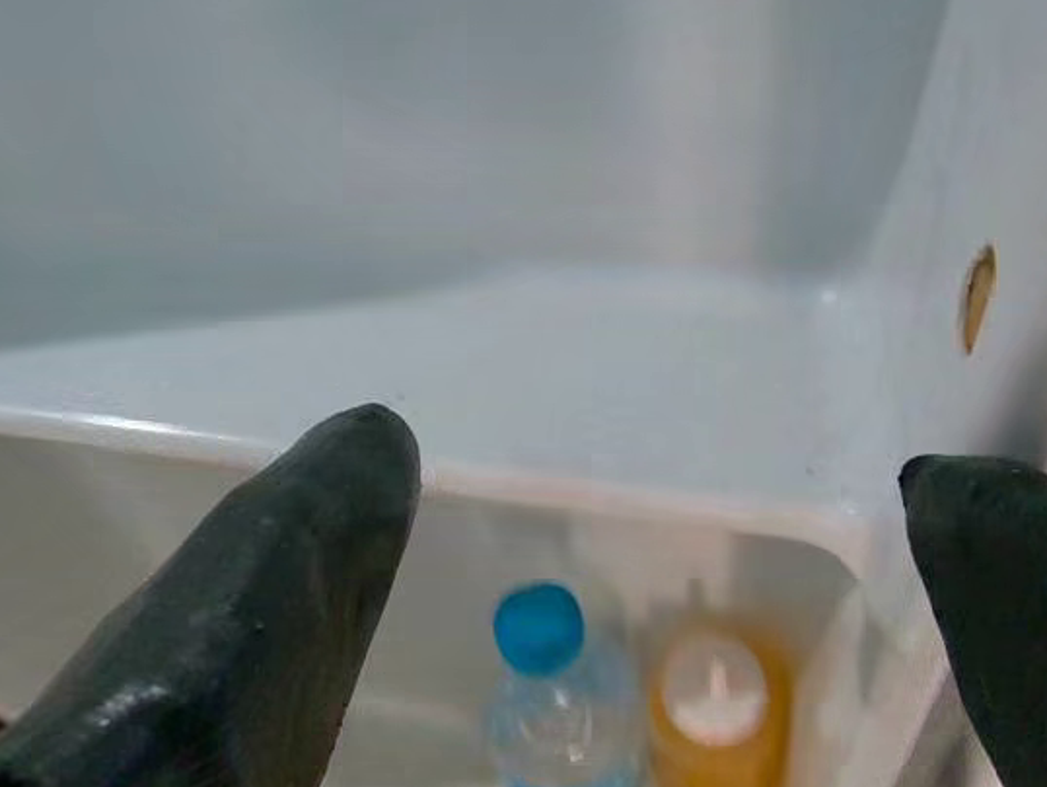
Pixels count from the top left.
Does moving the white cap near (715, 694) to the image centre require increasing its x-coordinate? No.
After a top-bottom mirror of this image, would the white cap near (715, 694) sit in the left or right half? Right.
